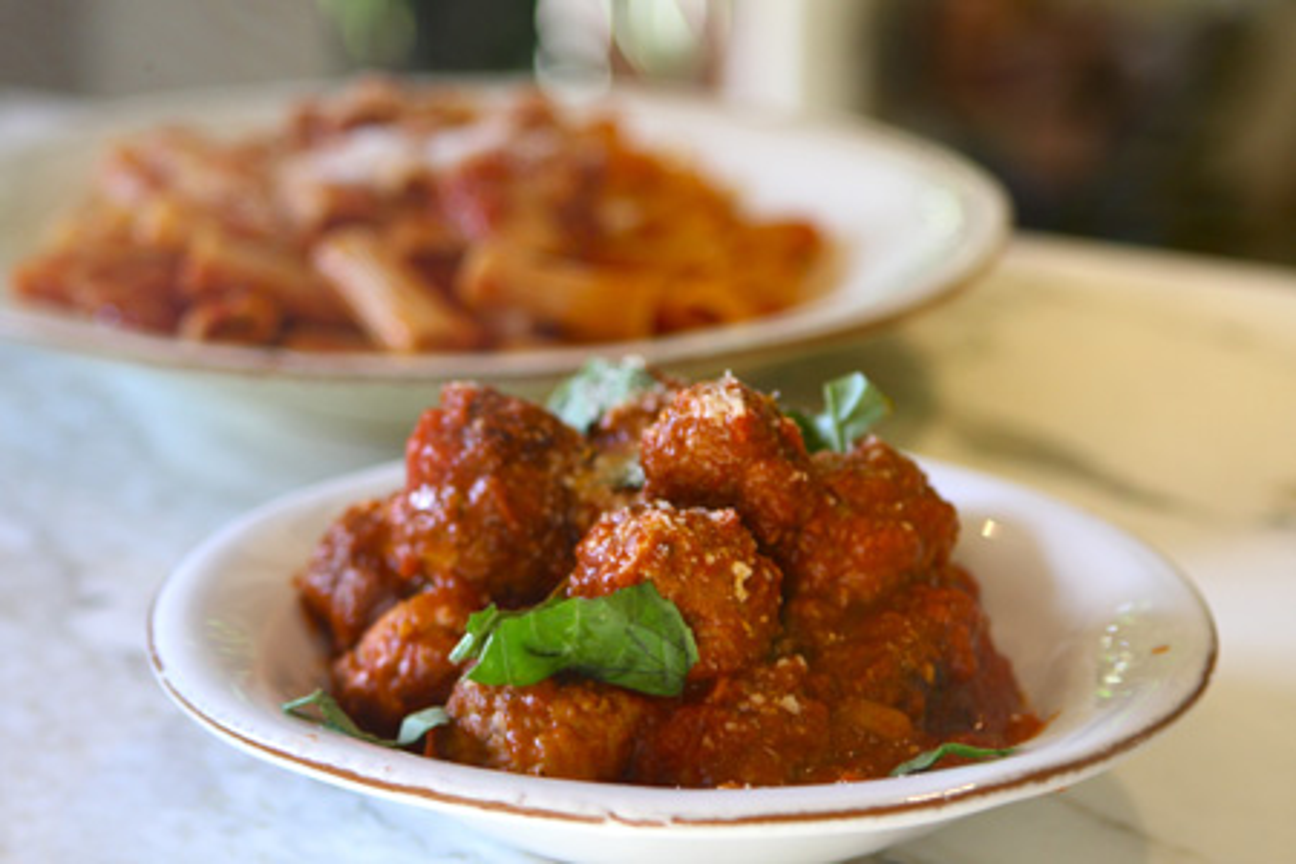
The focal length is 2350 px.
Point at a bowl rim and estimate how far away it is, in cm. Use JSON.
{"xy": [709, 804], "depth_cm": 44.2}
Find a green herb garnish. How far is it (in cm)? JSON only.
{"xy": [583, 643], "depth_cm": 47.8}
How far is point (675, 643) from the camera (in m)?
0.48
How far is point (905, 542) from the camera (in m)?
0.51
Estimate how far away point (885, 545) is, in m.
0.51
